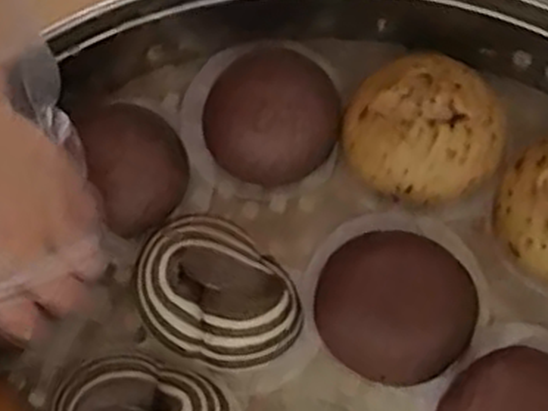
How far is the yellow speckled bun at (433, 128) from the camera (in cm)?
44.9
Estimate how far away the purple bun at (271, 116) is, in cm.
46.4
